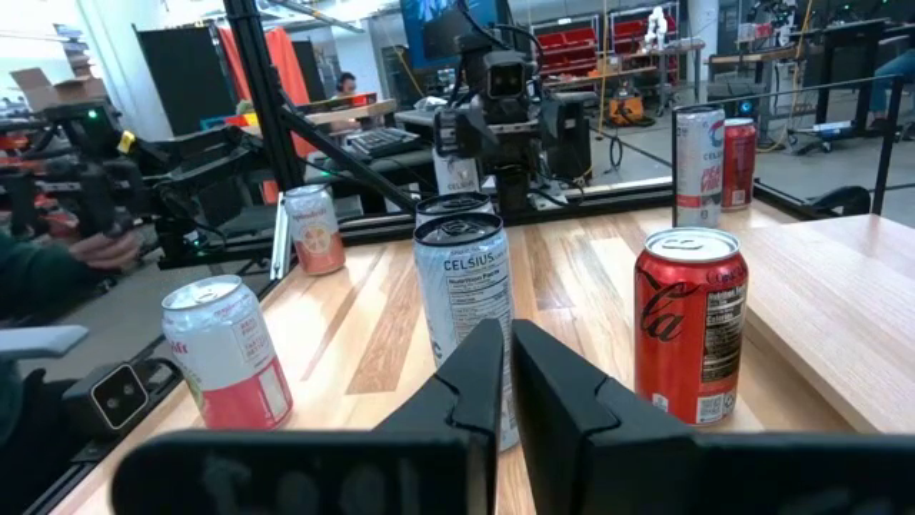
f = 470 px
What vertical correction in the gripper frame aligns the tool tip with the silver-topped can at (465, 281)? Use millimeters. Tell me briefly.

Move the gripper 52 millimeters down.

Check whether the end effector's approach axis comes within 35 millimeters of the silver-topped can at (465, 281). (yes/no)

No.

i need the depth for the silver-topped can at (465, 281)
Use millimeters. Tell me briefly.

Roughly 272 millimeters from the viewpoint.

